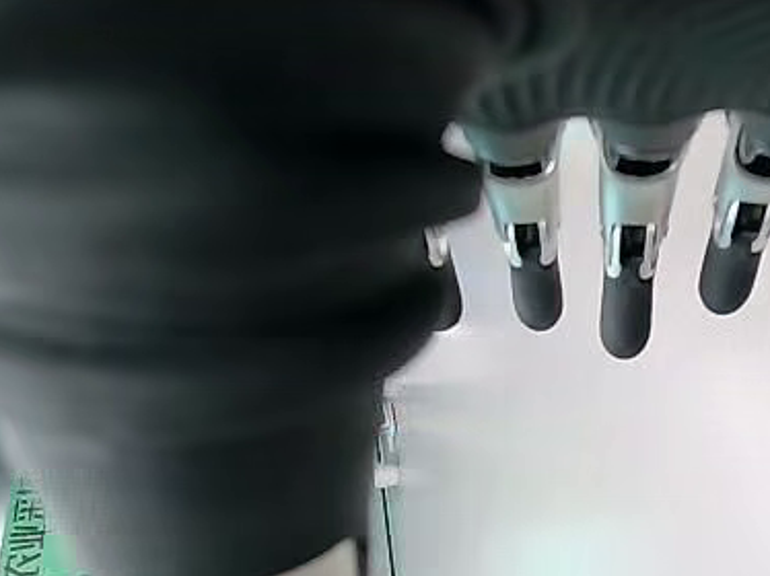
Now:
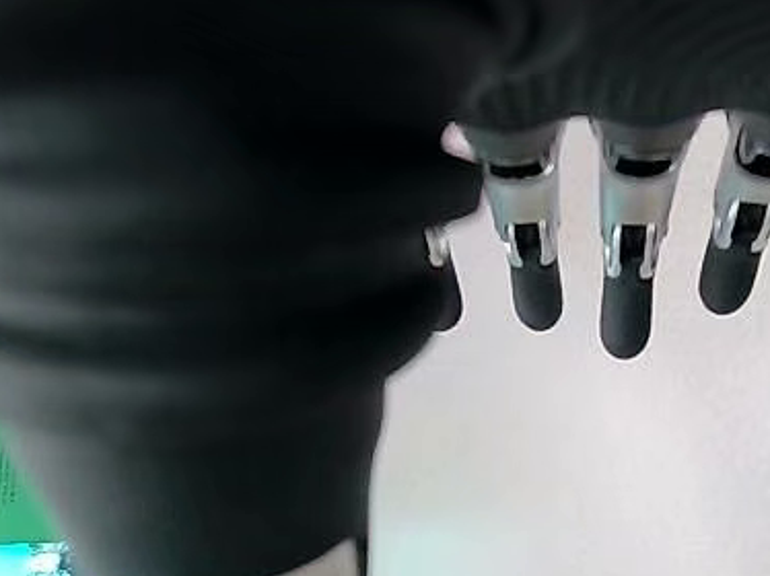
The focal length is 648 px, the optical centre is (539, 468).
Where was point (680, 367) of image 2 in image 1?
out of view
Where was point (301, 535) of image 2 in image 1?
on the gripper
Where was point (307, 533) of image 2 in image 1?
on the gripper
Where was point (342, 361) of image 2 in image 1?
on the gripper
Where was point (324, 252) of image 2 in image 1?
on the gripper
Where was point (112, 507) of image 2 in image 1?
on the gripper
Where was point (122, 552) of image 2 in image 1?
on the gripper
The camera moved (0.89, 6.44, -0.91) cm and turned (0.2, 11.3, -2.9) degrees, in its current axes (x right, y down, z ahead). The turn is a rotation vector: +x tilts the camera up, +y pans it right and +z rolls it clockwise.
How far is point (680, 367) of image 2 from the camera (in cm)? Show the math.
Match in image 1: out of view, so can't triangulate
Depth ≈ 93.2 cm
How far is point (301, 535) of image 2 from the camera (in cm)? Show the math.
Match in image 1: it moves with the camera, so can't triangulate
Depth ≈ 6.8 cm
